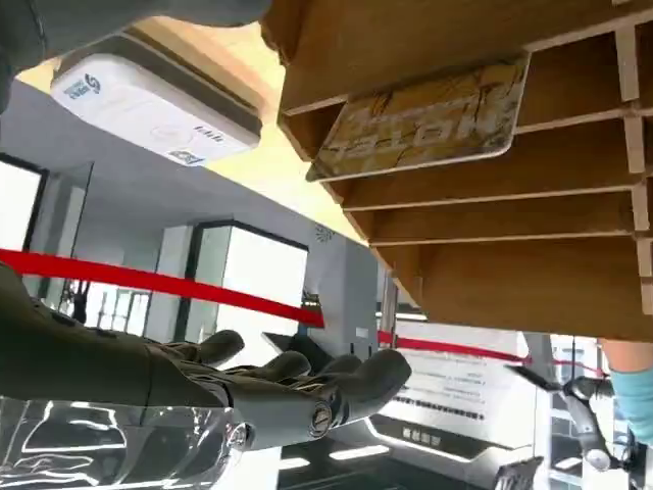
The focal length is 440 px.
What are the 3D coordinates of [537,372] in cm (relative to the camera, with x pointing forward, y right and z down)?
(313.8, 144.1, 87.6)

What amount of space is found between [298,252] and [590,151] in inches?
161.20

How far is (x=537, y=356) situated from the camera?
320.3 centimetres

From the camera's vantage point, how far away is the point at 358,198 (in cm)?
18.6

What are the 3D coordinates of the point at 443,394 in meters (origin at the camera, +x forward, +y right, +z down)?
(6.923, 1.780, 2.306)

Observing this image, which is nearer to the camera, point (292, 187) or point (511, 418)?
point (292, 187)

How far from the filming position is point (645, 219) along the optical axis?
14.3 centimetres

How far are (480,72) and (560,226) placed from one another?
2.86 inches

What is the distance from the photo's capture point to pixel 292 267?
13.636 feet

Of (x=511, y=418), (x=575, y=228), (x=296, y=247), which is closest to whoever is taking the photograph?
(x=575, y=228)

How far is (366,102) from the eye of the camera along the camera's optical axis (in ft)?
0.442

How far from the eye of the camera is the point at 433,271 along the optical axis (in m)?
0.239

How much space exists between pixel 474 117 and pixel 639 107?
0.045 m

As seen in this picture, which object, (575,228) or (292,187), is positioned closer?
(575,228)

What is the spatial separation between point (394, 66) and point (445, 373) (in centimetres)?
735.2

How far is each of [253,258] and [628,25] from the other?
12.260ft

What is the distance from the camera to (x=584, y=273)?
20.0 cm

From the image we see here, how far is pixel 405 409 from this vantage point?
23.644ft

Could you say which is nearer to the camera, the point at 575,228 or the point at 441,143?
the point at 441,143

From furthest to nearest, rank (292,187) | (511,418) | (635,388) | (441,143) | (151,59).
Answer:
(511,418) > (635,388) > (292,187) > (151,59) > (441,143)

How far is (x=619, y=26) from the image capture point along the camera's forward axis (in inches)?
3.96

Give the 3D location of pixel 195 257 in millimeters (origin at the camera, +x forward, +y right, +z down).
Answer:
(3820, -1164, 112)

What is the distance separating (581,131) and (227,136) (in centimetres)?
21.6
